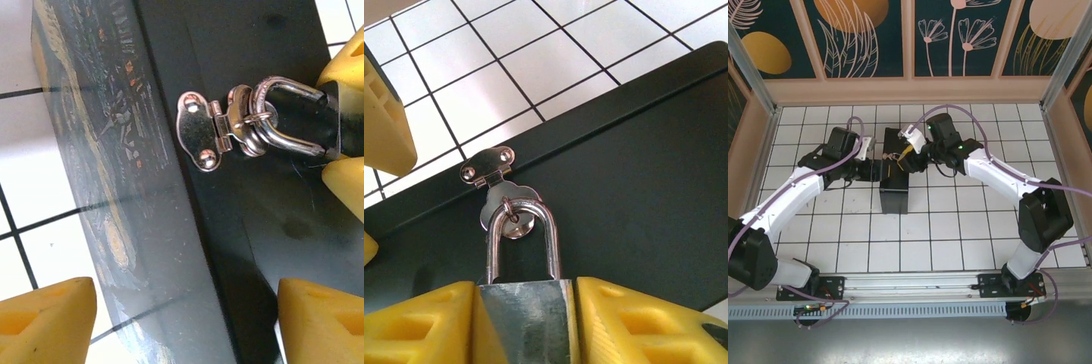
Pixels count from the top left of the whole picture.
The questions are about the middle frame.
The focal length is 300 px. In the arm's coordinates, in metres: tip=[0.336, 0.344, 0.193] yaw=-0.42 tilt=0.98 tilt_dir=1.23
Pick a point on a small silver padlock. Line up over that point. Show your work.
Small silver padlock: at (524, 318)
Spot straight below the gripper: (524, 295)
Gap right in the picture ≈ 0.001 m
Gap up in the picture ≈ -0.007 m
Picture right, in the arm's axes = (cos(yaw), sin(yaw)) = (cos(-0.42), sin(-0.42)) = (0.913, -0.408)
Picture up, in the arm's axes = (-sin(yaw), cos(yaw)) = (0.408, 0.913)
Move = gap right × picture right + gap up × picture up = 0.001 × (0.913, -0.408) + (-0.007) × (0.408, 0.913) = (-0.002, -0.007) m
Target = tip + move = (0.336, 0.344) + (-0.002, -0.007) = (0.334, 0.337) m
Distance to move = √((-0.002)² + (-0.007)²) = 0.007 m
Lined up before moving (within 0.02 m)? 0.007 < 0.02, so yes
